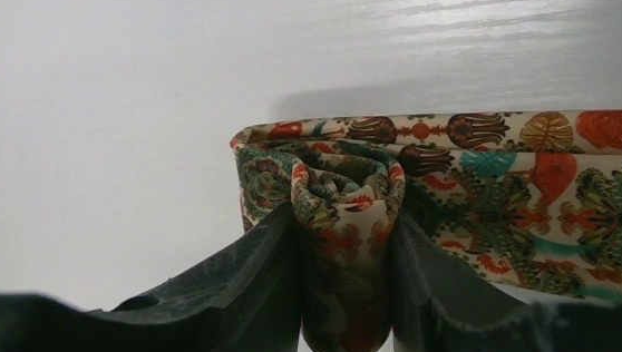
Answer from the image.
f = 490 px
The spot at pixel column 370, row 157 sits 6.0 inches from the camera.
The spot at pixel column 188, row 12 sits 7.8 inches from the camera.
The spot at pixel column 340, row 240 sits 4.7 inches from the camera.
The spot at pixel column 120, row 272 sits 10.9 inches from the camera.
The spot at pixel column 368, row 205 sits 4.6 inches from the camera.
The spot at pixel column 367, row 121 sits 6.3 inches from the camera.
